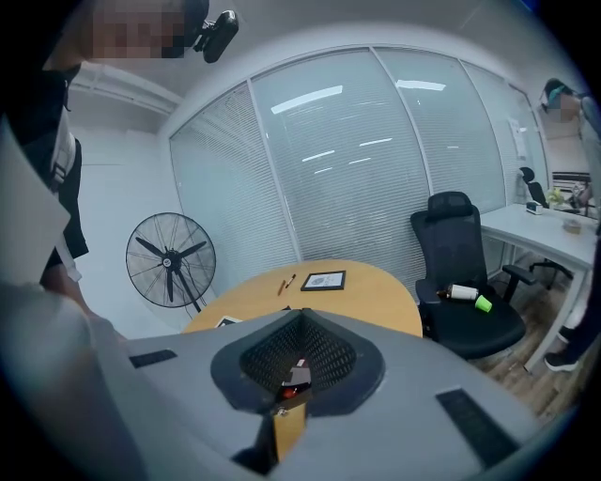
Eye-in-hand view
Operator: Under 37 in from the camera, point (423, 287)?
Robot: yes
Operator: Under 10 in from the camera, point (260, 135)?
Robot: no
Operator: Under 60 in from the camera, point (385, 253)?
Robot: yes
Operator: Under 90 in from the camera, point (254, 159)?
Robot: yes
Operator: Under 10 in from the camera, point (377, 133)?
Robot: no
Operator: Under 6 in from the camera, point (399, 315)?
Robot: no
